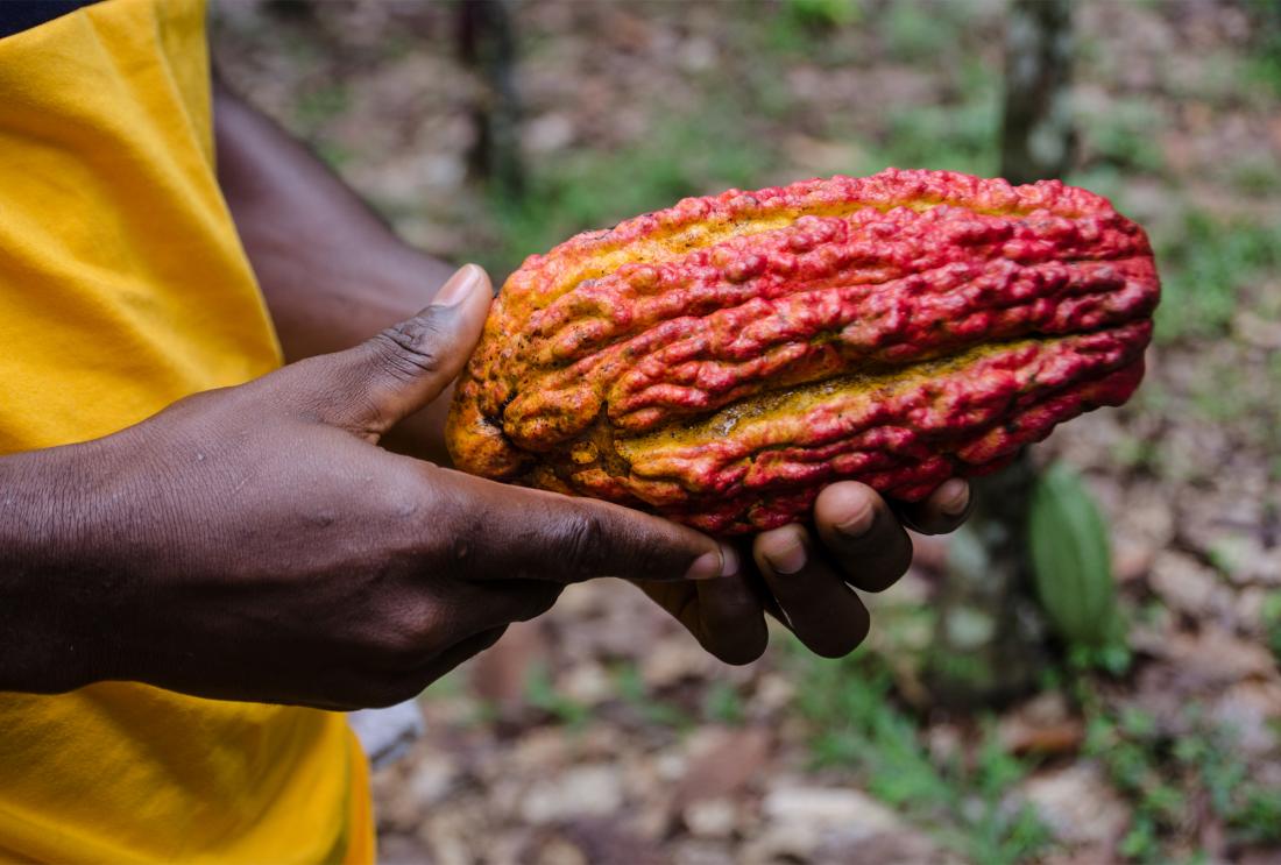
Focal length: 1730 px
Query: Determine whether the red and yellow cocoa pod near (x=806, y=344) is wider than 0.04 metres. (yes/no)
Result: yes
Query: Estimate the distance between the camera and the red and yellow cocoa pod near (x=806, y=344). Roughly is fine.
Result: Looking through the camera, the red and yellow cocoa pod near (x=806, y=344) is about 0.47 metres away.
